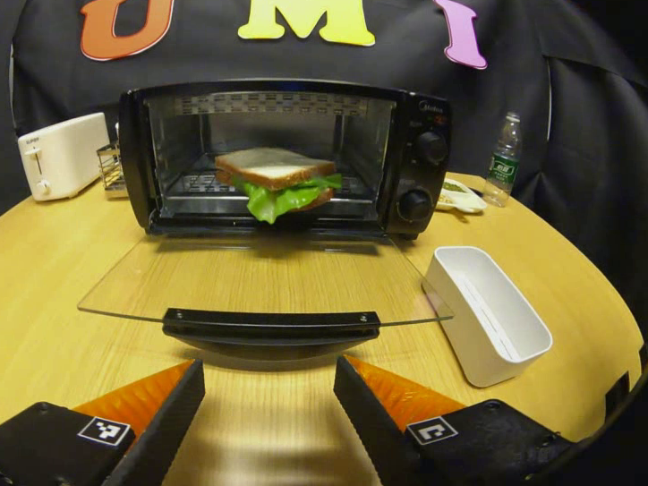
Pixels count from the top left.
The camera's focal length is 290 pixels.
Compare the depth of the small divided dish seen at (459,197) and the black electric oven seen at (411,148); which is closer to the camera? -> The black electric oven, I think.
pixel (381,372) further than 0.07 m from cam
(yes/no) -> Yes
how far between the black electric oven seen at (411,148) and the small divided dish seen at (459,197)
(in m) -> Estimated: 0.258 m.
